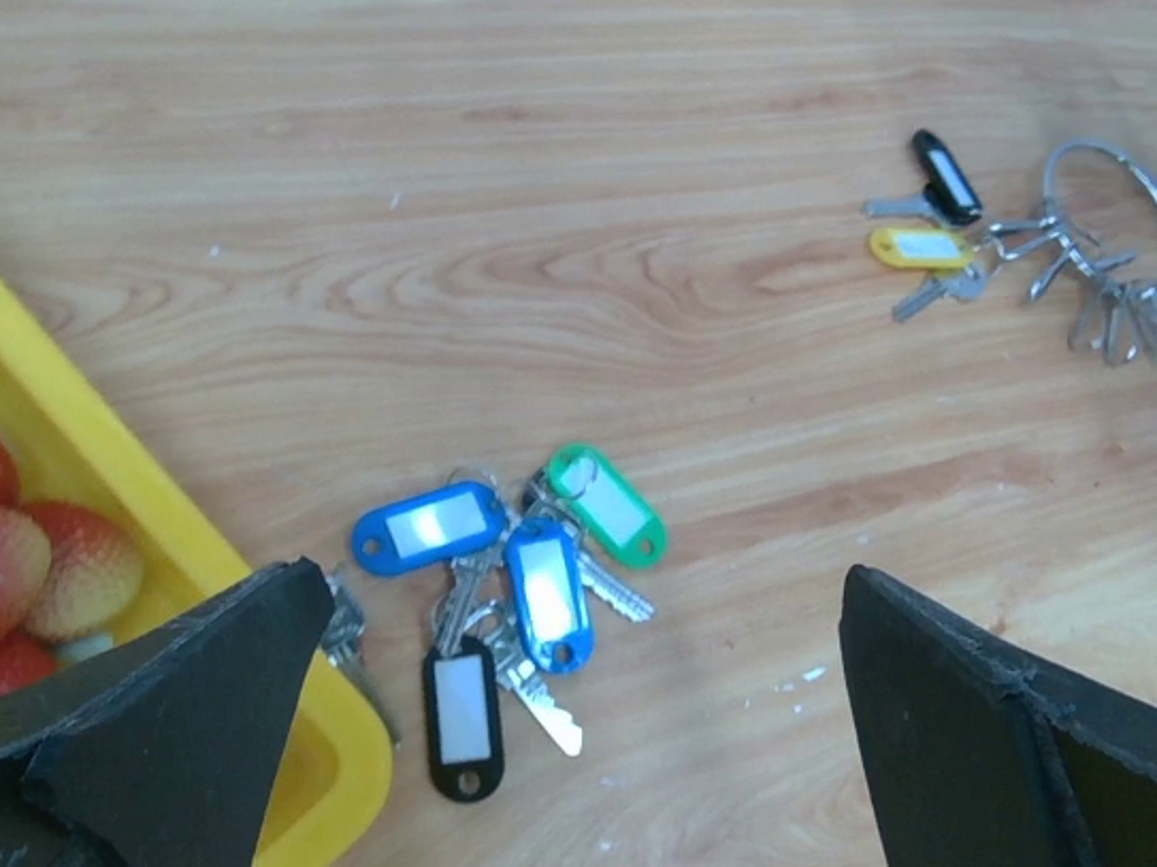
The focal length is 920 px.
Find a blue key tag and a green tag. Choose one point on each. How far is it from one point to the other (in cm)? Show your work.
Blue key tag: pixel (442, 525), depth: about 28.3 cm
Green tag: pixel (593, 488), depth: about 30.2 cm
Offset in the image plane: about 4.8 cm
Depth offset = 30.2 - 28.3 = 1.9 cm
Total distance = sqrt(offset in the image plane^2 + depth offset^2) = sqrt(4.8^2 + 1.9^2) = 5.2 cm
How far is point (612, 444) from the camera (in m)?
0.316
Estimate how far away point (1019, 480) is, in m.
0.359
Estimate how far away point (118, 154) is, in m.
0.302
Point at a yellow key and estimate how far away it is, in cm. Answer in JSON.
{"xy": [913, 248], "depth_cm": 37.9}
